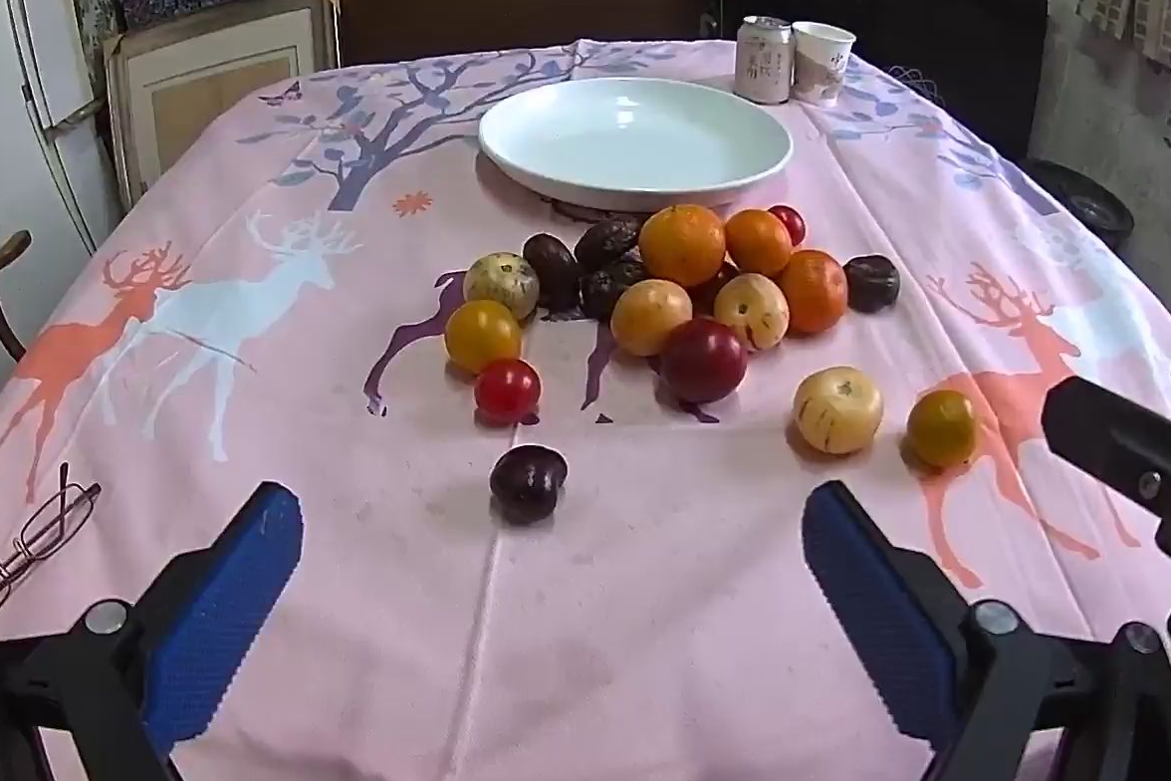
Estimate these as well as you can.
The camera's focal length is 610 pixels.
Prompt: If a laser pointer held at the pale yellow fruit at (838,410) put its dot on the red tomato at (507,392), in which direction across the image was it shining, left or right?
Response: Left.

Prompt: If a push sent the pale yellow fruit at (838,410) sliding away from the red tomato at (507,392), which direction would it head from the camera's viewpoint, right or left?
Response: Right.

